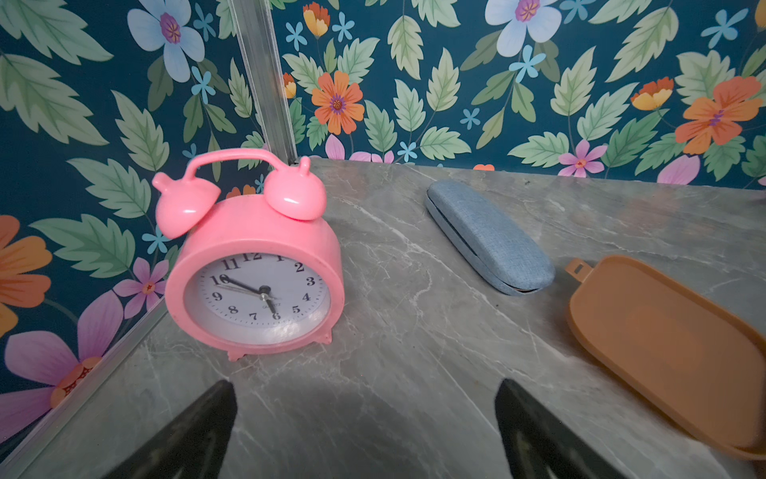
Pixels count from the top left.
Along the approach direction, how far must the gripper still advance to reach the lid @ (498, 242)?
Approximately 156mm.
Left or right of the gripper: the lid @ (498, 242)?
Right.
